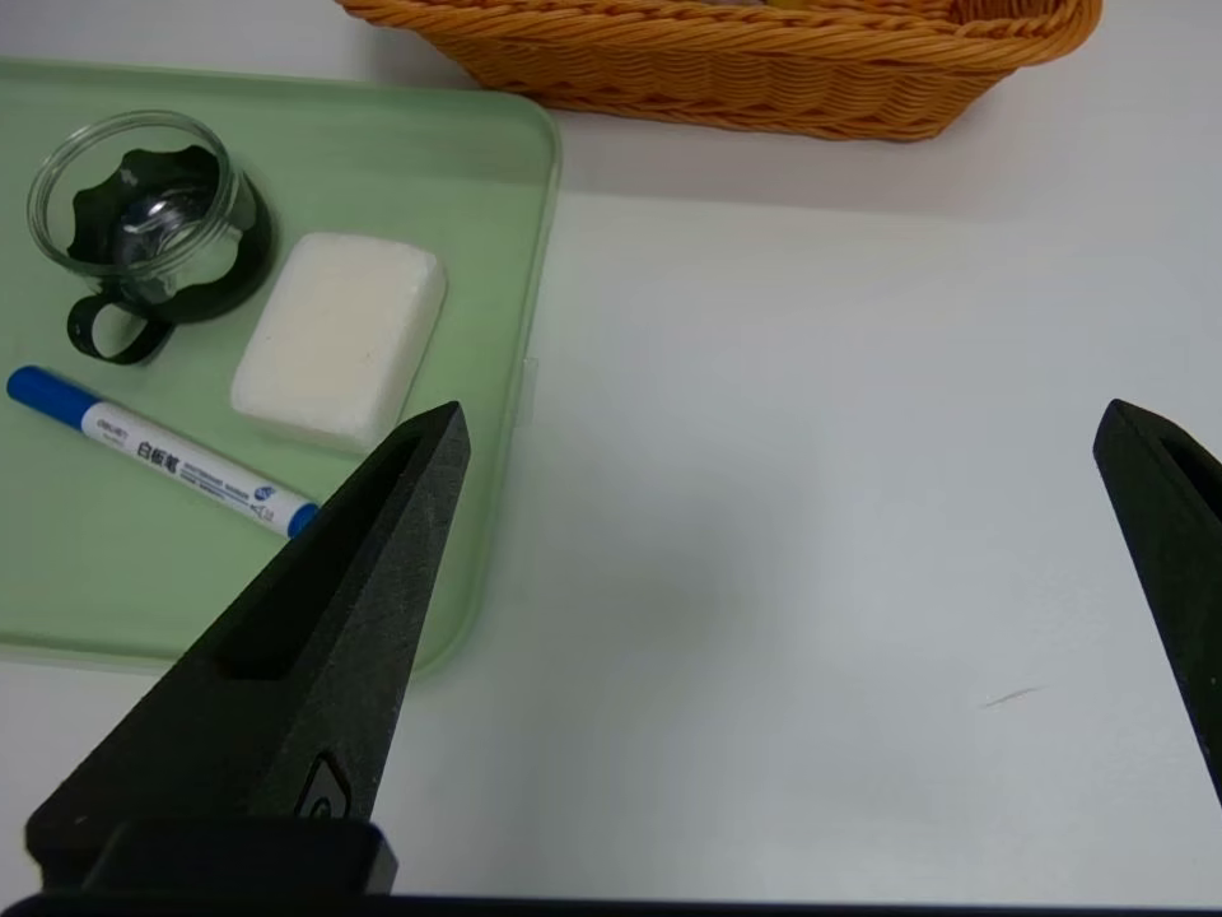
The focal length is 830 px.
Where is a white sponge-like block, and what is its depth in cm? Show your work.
Location: (348, 320)
Opposite edges: (299, 438), (379, 239)
Size in the image = sqrt((379 - 299)^2 + (438 - 239)^2) = 214 px
True size: about 8.6 cm
Depth = focal length * true size / size in the image = 830 * 8.6 / 214 = 33.4 cm
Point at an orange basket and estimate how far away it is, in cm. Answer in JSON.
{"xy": [839, 68], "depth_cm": 32.0}
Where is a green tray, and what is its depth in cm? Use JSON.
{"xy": [59, 555], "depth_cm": 32.0}
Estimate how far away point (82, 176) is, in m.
0.343
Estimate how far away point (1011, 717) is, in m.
0.297
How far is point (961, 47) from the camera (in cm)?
29.3
